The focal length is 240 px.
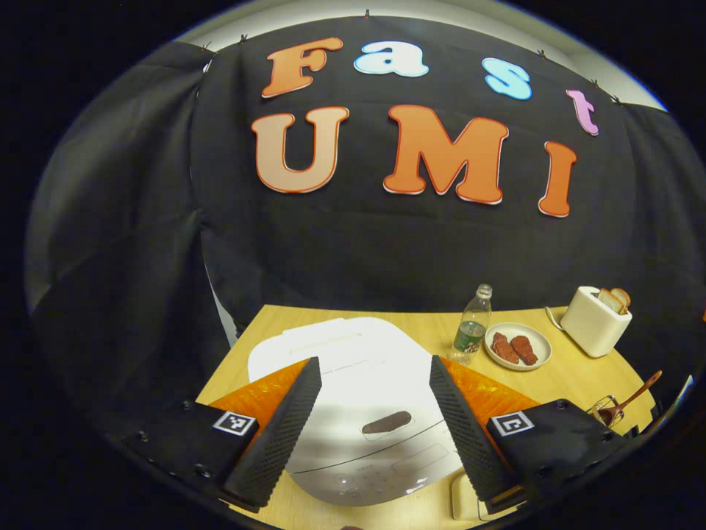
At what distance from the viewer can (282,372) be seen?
0.12 m

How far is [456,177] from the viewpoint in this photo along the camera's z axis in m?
0.57

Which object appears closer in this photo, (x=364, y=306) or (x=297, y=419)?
(x=297, y=419)

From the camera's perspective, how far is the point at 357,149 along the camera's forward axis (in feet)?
1.91

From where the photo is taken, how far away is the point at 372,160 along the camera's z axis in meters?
0.59

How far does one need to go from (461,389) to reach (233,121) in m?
0.96

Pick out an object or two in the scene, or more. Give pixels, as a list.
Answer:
- rice cooker (352,397)

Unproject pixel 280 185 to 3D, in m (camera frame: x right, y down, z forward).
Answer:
(-0.230, -0.279, 0.674)

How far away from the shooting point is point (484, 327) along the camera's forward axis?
0.40 m

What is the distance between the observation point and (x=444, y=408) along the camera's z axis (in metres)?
0.10

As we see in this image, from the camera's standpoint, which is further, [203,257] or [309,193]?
[203,257]

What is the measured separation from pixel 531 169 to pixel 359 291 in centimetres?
73.4

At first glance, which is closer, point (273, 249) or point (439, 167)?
point (439, 167)

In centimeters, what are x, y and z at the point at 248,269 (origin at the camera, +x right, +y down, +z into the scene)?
(-41.4, 2.0, 86.9)

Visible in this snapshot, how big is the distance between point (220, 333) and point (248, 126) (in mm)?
957

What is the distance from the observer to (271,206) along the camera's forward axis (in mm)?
716

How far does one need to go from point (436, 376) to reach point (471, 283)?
0.66 meters

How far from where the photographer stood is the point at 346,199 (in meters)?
0.66
